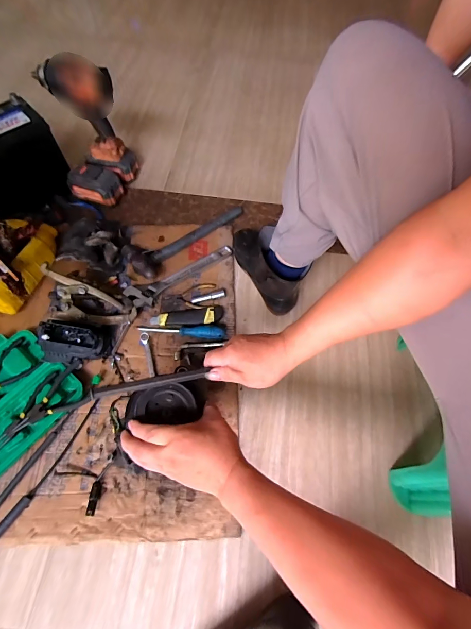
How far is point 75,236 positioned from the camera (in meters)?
0.775

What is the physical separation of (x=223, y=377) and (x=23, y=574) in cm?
49.7

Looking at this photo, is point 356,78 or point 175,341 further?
point 175,341

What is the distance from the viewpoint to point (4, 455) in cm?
59.4

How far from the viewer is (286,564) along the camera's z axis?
0.295m

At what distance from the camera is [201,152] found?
978 mm

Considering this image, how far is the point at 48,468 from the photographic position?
1.972 ft

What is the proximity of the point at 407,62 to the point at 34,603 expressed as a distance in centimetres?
93.0

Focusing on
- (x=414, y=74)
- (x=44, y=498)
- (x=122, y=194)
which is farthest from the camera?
(x=122, y=194)

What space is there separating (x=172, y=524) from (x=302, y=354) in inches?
16.05

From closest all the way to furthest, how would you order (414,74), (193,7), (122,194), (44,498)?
(414,74) < (44,498) < (122,194) < (193,7)

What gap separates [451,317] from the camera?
1.157ft

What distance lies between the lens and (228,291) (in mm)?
764

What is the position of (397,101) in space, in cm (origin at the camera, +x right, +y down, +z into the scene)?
(18.0, -23.7, 35.5)

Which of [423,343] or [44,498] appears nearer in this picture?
[423,343]

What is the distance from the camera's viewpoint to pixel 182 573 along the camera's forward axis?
54.0 centimetres

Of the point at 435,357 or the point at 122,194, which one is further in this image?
the point at 122,194

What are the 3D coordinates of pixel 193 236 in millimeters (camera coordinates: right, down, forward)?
(-104, -194, 797)

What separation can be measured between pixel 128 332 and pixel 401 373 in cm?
61.6

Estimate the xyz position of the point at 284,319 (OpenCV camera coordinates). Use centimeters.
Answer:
(11.7, 1.1, 76.1)

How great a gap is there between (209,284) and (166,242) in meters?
0.178

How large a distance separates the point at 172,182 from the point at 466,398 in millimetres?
858

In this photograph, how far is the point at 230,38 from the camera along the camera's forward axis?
1.441 meters
